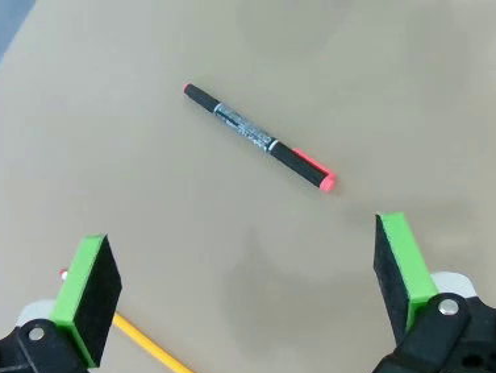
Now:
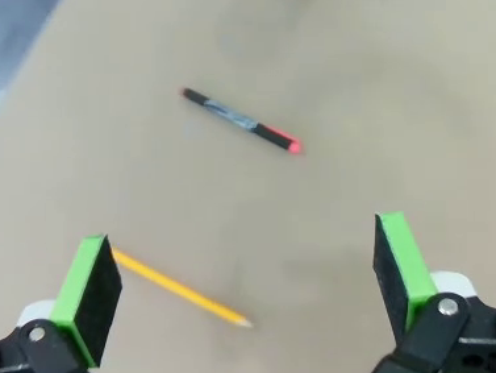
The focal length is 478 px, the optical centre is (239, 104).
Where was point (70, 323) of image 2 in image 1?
on the gripper
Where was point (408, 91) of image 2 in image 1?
out of view
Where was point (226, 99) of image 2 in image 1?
[241, 105]
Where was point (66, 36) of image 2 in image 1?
[60, 7]
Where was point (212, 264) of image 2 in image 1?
[201, 327]
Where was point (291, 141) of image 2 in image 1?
[322, 173]
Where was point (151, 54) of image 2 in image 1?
[154, 35]
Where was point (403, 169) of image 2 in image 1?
[478, 231]
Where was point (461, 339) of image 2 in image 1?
on the gripper
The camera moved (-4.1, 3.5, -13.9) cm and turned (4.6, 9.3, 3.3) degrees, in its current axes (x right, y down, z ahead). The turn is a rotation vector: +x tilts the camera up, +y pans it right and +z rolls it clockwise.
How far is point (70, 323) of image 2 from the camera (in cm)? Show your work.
In image 1: it moves with the camera, so can't triangulate
Depth by eye ≈ 10.2 cm
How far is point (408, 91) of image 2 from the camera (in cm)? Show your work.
In image 1: out of view, so can't triangulate
Depth by eye ≈ 44.6 cm
